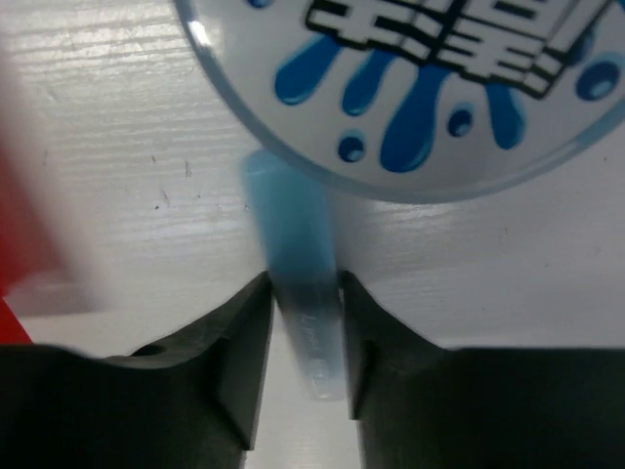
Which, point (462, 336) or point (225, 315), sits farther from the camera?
point (462, 336)

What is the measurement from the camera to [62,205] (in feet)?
0.434

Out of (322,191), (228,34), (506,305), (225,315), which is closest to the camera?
(228,34)

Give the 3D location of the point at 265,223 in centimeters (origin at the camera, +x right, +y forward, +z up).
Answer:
(-1.8, 12.4, 0.3)

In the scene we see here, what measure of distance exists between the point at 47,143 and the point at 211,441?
107 mm

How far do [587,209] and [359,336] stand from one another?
101 mm

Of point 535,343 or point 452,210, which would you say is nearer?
point 452,210

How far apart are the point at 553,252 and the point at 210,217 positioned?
4.99 inches

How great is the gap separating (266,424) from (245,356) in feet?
0.399

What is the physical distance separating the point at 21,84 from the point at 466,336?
183 millimetres

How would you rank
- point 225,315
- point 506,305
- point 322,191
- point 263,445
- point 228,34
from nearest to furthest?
1. point 228,34
2. point 225,315
3. point 322,191
4. point 506,305
5. point 263,445

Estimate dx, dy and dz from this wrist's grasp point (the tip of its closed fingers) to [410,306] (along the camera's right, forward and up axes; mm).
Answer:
(42, 7, -11)

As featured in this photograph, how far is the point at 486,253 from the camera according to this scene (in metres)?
0.142

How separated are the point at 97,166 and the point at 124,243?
0.030 meters

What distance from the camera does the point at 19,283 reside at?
5.92 inches

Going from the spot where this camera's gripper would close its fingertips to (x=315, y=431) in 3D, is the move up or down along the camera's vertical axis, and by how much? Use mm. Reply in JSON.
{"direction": "down", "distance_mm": 87}

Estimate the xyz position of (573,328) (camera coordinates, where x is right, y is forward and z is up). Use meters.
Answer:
(0.108, 0.163, -0.042)

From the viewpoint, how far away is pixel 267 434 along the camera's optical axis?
0.667ft

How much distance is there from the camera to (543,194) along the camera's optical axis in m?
0.130

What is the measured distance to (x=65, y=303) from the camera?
0.511 ft

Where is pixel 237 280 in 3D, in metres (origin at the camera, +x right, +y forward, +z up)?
(-0.033, 0.150, -0.019)

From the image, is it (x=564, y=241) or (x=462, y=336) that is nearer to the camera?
(x=564, y=241)

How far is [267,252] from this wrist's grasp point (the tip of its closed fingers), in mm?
25

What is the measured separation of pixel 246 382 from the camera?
0.331 ft

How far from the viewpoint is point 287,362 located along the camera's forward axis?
0.571 ft

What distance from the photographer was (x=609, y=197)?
0.131m

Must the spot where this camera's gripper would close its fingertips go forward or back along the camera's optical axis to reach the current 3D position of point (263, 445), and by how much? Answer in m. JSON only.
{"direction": "forward", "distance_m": 0.060}
